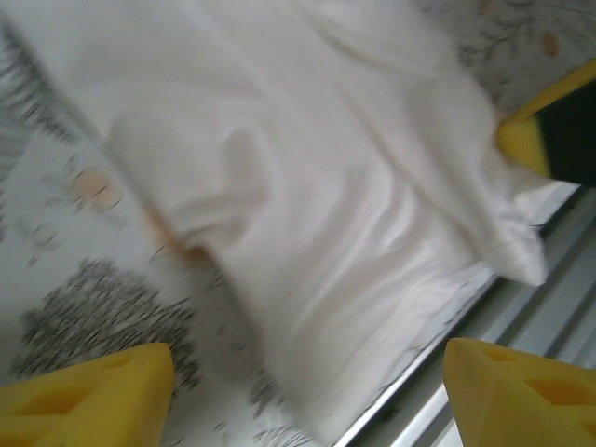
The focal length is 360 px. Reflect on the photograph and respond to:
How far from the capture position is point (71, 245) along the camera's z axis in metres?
0.131

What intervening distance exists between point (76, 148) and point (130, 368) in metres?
0.099

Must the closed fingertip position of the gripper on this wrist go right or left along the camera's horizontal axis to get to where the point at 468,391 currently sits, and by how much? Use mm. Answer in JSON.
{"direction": "right", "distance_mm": 36}

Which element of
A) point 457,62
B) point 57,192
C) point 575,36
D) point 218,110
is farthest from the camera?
point 575,36

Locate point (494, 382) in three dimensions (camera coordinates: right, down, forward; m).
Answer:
(0.037, 0.031, 0.070)

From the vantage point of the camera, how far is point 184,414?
136 millimetres

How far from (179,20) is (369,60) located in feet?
0.330

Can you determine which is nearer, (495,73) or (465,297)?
(465,297)

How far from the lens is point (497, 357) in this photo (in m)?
0.079

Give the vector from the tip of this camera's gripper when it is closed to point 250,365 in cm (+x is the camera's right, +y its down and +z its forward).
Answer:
(-2.3, 2.3, 5.4)

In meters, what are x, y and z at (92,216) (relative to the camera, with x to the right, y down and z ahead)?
(-0.079, -0.003, 0.136)

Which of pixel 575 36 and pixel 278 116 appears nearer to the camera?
pixel 278 116

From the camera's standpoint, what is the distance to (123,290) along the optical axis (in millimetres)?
135

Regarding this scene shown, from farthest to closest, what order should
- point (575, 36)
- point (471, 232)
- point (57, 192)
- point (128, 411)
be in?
1. point (575, 36)
2. point (471, 232)
3. point (57, 192)
4. point (128, 411)

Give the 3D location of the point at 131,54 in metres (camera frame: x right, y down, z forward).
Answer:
(-0.072, -0.072, 0.152)

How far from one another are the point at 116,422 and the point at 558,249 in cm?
25.8

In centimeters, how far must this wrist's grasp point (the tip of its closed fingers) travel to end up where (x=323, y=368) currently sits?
7.2

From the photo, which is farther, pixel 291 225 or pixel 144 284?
pixel 291 225

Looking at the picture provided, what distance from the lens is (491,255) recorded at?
7.53 inches

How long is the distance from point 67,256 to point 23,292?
1.7 cm

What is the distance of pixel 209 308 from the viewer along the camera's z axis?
14.6cm

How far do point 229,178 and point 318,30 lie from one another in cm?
9.8

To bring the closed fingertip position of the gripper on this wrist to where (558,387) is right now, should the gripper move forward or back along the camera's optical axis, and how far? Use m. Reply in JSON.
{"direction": "back", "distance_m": 0.023}

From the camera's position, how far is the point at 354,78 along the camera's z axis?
0.195 meters

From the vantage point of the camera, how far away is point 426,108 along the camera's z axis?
0.200 m

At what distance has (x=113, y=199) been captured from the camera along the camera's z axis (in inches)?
5.48
